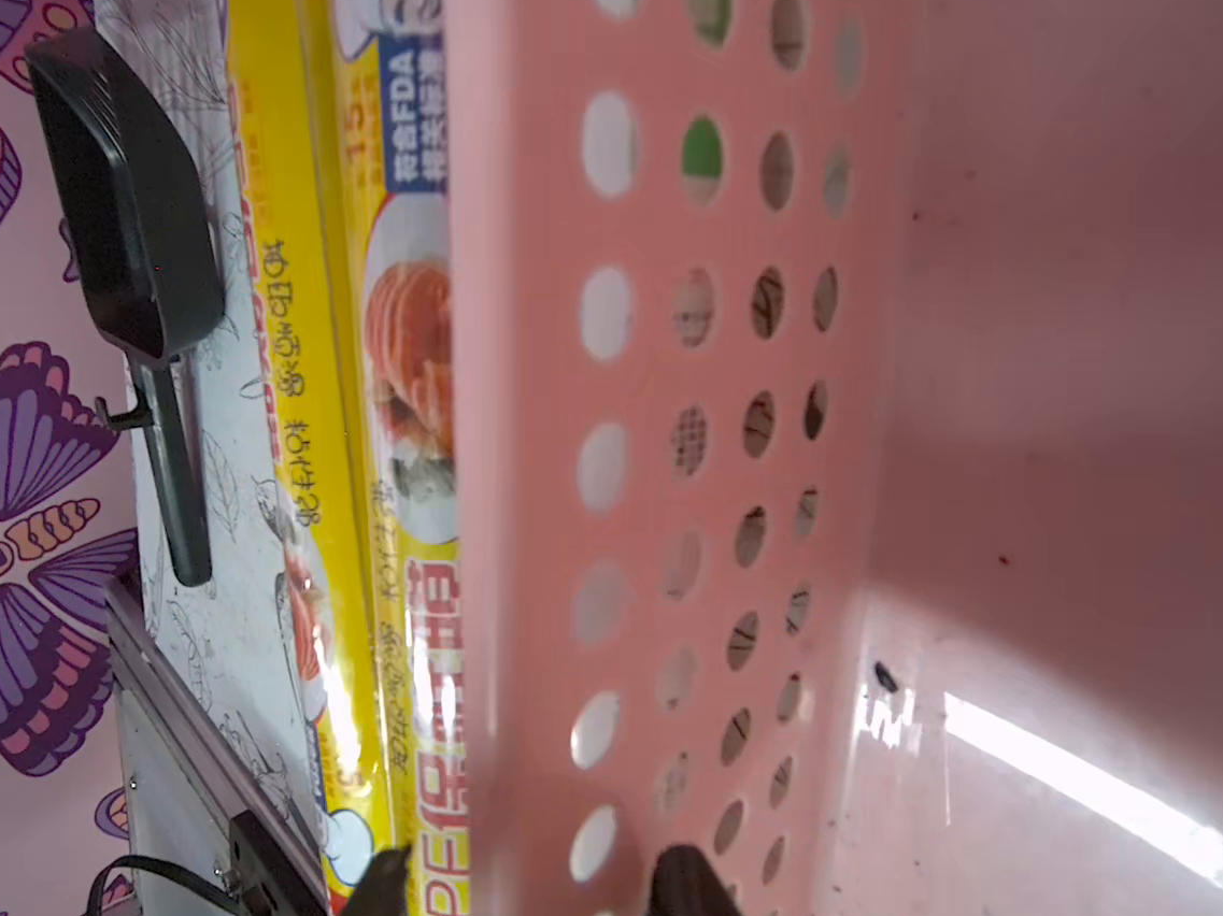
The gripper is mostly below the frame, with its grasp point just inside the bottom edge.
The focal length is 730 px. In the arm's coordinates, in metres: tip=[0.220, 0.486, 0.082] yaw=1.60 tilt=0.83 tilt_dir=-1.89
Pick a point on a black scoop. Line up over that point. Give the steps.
Black scoop: pixel (129, 194)
Where the gripper would land: (789, 703)
Error right in the picture ≈ -0.253 m
Error up in the picture ≈ 0.109 m
Picture right, in the arm's axes = (cos(yaw), sin(yaw)) = (cos(1.60), sin(1.60)) = (-0.029, 1.000)
Picture up, in the arm's axes = (-sin(yaw), cos(yaw)) = (-1.000, -0.029)
Move = error right * picture right + error up * picture up = -0.253 * (-0.029, 1.000) + 0.109 * (-1.000, -0.029) = (-0.102, -0.256) m
Goal = tip + move = (0.220, 0.486) + (-0.102, -0.256) = (0.118, 0.230) m
Length of the move = sqrt((-0.102)^2 + (-0.256)^2) = 0.276 m
Lined up to begin with (within 0.02 m)? 0.276 >= 0.02, so no
